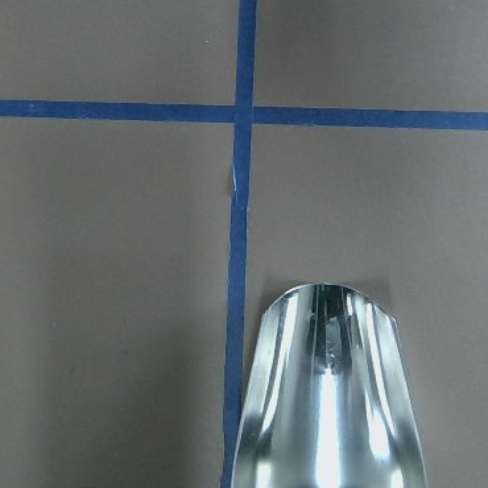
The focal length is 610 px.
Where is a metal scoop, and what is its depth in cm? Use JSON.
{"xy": [329, 421], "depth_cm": 31.6}
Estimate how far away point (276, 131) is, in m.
0.344
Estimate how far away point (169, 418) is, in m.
0.345
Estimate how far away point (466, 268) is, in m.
0.337
